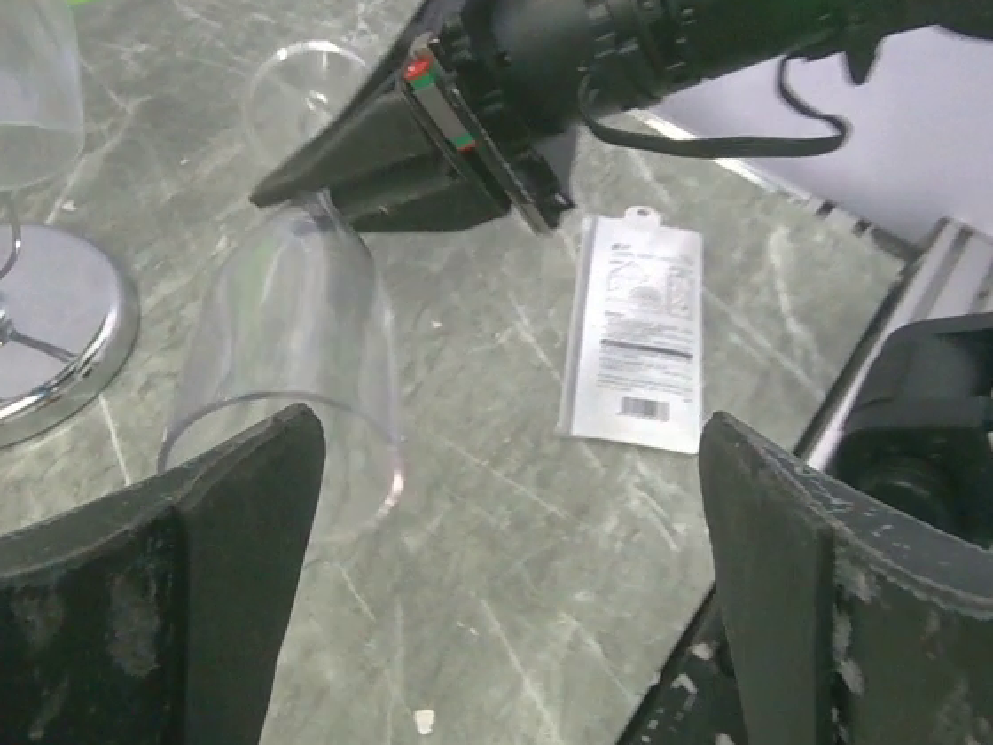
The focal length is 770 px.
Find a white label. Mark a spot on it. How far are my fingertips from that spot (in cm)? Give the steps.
Where the fingertips would meet: pixel (509, 426), depth ≈ 14.9 cm
White label: pixel (633, 389), depth ≈ 44.0 cm
Ahead = object depth - fingertip depth = 44.0 - 14.9 = 29.1 cm
Right of the fingertips ≈ 6.0 cm
Down from the fingertips ≈ 1.3 cm
Distance = sqrt(ahead^2 + right^2 + down^2) = sqrt(29.1^2 + 6.0^2 + 1.3^2) = 29.7 cm
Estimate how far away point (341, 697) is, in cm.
33.3
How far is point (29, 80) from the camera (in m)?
0.25
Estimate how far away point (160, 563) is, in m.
0.09
